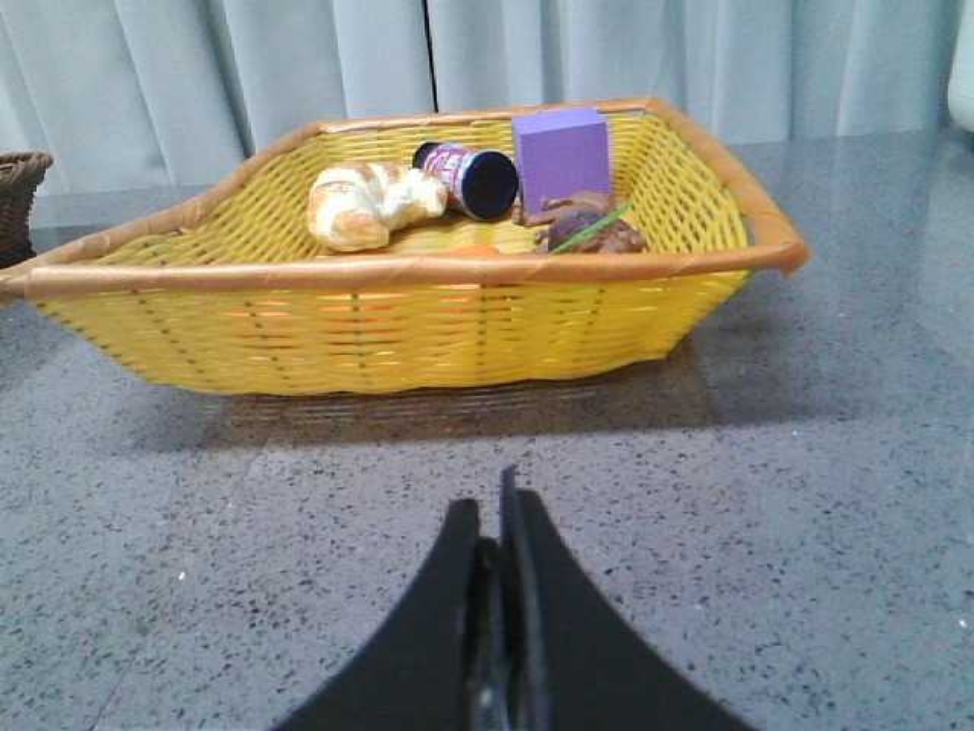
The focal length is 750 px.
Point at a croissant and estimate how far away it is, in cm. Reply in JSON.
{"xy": [359, 201], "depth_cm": 47.9}
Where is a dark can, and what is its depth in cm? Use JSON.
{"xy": [481, 181], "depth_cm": 51.4}
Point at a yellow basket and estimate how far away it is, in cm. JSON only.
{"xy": [210, 296], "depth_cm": 26.4}
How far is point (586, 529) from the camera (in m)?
0.242
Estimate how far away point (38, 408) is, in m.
0.356
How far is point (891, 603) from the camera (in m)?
0.205
